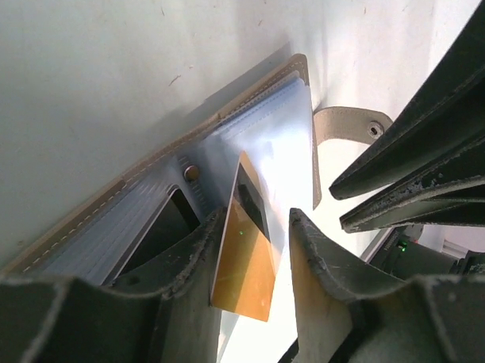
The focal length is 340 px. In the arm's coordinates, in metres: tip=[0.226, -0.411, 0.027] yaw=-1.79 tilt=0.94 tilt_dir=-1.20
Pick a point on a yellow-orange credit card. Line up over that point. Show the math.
Yellow-orange credit card: at (243, 285)
Going straight down, the gripper lands at: (256, 214)
Gap right in the picture ≈ -0.023 m
Gap up in the picture ≈ -0.017 m
Picture right, in the arm's axes = (cos(yaw), sin(yaw)) = (cos(-1.79), sin(-1.79)) = (-0.217, -0.976)
Picture up, in the arm's axes = (-sin(yaw), cos(yaw)) = (0.976, -0.217)
Move = gap right × picture right + gap up × picture up = -0.023 × (-0.217, -0.976) + (-0.017) × (0.976, -0.217) = (-0.012, 0.026) m
New position = tip + move = (0.226, -0.411) + (-0.012, 0.026) = (0.214, -0.385) m
Distance to move = √((-0.012)² + 0.026²) = 0.029 m
Already lined up (within 0.02 m)? 0.029 ≥ 0.02, so no
